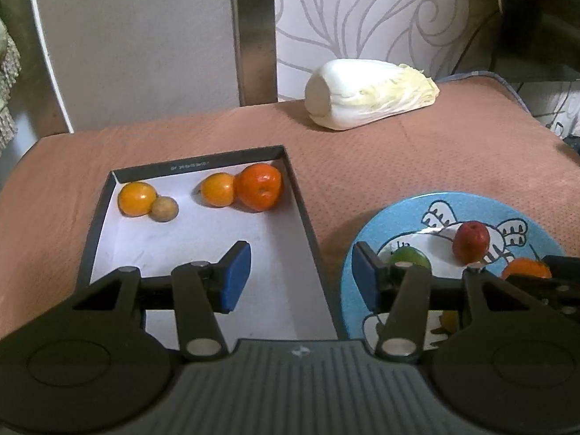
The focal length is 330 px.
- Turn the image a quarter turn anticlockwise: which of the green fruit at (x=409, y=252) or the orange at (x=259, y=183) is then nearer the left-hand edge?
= the orange
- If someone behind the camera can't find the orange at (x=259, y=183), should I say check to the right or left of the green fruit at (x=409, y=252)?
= left
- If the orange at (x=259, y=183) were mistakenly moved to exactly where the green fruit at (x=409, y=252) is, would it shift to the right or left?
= right
